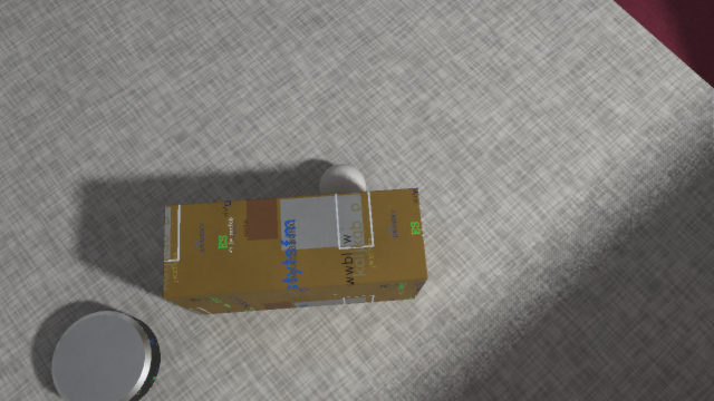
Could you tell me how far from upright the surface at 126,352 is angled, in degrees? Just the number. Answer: 90
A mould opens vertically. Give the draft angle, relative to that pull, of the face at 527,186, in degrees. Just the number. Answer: 90
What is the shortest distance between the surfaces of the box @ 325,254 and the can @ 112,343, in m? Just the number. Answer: 0.042
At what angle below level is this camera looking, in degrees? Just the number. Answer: 73
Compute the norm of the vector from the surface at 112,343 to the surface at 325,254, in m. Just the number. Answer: 0.211
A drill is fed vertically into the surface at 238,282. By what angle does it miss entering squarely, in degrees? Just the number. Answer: 0
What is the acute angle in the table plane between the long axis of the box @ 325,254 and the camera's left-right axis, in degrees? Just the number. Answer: 4
